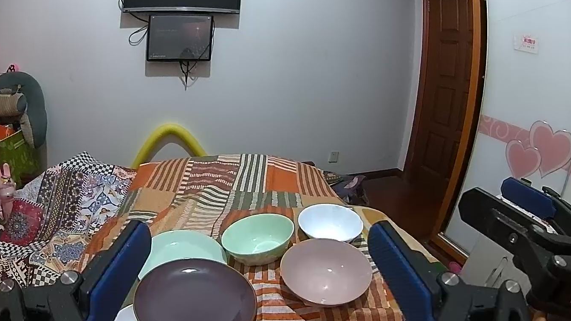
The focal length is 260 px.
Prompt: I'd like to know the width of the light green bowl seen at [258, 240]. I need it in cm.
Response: 13.8 cm or so.

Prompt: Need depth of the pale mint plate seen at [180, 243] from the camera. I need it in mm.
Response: I'd estimate 520 mm.

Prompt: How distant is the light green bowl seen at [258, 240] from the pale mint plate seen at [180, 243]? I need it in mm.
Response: About 170 mm.

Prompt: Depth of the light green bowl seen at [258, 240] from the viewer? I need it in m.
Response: Roughly 0.531 m from the viewpoint.

